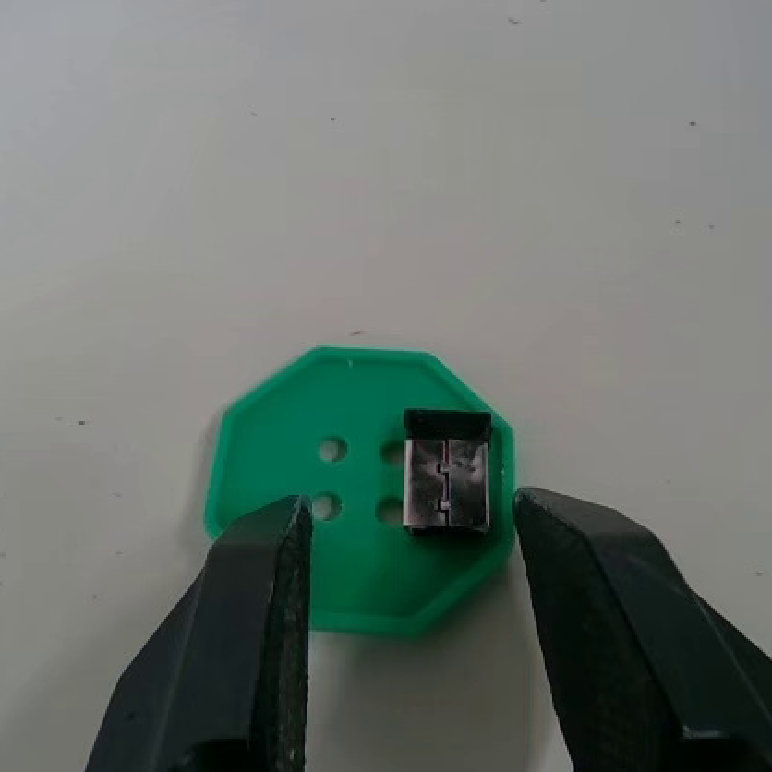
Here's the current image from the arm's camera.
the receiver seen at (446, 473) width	1.3 cm
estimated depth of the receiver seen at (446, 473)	10.9 cm
